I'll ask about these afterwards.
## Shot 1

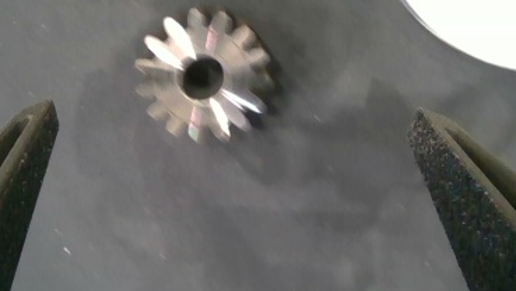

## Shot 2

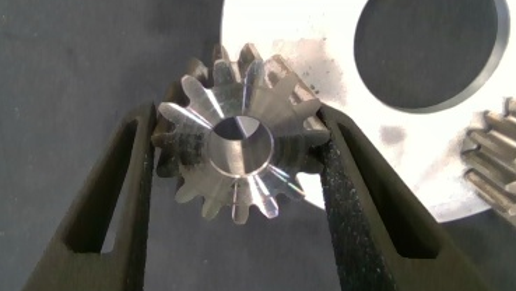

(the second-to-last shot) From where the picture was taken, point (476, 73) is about 18cm away.
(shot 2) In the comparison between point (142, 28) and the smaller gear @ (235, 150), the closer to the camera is the smaller gear @ (235, 150).
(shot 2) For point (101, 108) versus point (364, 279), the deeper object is point (101, 108).
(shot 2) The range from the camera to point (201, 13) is 16cm.
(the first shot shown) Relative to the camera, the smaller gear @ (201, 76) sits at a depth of 15cm.
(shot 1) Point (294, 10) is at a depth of 16cm.
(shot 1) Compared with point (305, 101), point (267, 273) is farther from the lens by 3cm.
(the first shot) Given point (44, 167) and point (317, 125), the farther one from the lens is point (317, 125).
